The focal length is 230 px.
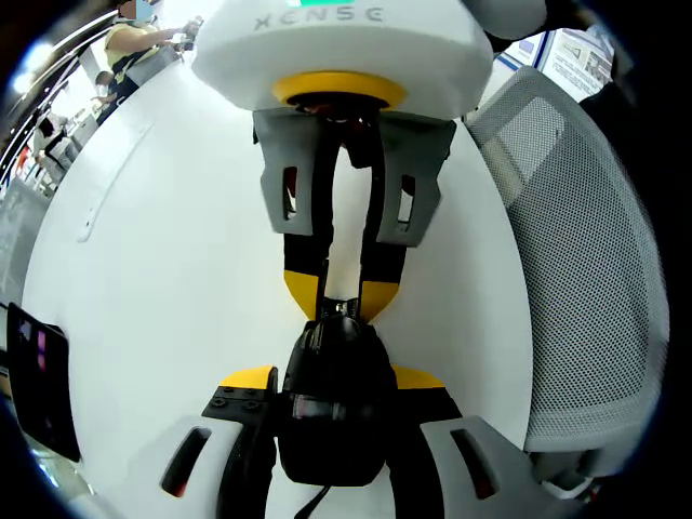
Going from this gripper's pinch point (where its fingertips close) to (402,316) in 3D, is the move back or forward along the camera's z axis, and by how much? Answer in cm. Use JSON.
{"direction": "forward", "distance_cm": 6.0}

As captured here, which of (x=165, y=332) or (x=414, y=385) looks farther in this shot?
(x=165, y=332)

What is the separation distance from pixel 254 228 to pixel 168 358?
0.495 ft

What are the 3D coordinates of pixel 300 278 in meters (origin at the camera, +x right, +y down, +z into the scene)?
(-0.026, 0.009, 0.141)

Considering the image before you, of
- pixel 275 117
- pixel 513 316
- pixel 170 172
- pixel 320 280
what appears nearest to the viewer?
pixel 275 117

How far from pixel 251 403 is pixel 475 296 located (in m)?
0.193

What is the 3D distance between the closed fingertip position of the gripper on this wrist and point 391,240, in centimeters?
7.4

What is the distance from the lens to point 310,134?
0.291 ft

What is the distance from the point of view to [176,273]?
181 mm

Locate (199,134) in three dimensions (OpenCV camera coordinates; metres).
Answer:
(-0.213, -0.195, 0.255)

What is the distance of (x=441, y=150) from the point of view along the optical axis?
0.081 meters

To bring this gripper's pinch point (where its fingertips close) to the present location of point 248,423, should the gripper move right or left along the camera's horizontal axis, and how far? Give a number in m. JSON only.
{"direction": "left", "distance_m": 0.034}

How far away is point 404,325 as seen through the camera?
17.3 centimetres

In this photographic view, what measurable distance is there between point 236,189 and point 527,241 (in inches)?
13.48

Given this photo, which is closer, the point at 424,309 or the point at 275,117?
the point at 275,117

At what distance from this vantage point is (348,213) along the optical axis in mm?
206

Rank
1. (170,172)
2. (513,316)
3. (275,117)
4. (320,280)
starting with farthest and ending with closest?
(170,172), (513,316), (320,280), (275,117)

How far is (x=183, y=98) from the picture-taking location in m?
0.329

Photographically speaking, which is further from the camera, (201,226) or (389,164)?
(201,226)

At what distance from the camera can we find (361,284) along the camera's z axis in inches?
5.40

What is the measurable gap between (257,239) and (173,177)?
16.8 cm

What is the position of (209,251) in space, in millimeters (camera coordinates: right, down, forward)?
(-124, -12, 191)

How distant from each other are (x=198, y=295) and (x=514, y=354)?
301mm

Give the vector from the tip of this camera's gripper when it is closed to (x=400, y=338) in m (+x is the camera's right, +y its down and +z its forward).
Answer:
(0.043, 0.000, 0.053)

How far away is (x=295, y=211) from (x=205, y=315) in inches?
5.02

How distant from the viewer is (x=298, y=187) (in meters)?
0.109

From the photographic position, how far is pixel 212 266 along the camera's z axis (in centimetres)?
18.6
